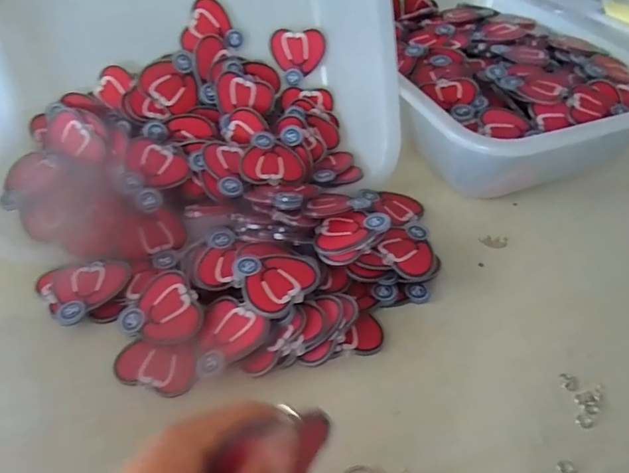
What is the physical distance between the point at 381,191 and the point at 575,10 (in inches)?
13.11

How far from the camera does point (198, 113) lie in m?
0.417

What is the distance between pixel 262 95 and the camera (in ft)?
1.418

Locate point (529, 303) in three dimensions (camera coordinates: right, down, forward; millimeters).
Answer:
(153, 47, 346)

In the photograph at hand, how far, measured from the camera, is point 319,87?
18.01 inches

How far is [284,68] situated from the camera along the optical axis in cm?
44.8

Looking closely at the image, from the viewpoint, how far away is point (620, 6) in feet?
1.661

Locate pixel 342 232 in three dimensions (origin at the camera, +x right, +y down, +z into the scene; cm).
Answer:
(2.0, -0.3, 35.4)

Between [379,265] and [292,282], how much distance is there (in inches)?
2.53

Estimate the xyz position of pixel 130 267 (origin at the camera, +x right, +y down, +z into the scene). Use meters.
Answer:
(-0.134, 0.022, 0.355)

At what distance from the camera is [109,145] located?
392mm

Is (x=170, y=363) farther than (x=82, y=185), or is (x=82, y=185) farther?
(x=82, y=185)

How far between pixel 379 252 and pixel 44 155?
272 millimetres

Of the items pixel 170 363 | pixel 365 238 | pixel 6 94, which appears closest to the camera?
pixel 170 363

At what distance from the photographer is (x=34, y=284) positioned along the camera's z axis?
1.134 feet

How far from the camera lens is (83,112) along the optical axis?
0.389 metres

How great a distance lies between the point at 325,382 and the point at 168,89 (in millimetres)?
270

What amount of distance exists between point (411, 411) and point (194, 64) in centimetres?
32.1

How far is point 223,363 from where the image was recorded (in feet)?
0.971

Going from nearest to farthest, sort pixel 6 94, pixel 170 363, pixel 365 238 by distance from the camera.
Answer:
pixel 170 363 < pixel 365 238 < pixel 6 94

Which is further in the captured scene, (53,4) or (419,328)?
(53,4)

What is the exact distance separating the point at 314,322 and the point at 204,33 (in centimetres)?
27.1

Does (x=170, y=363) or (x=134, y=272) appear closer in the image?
(x=170, y=363)
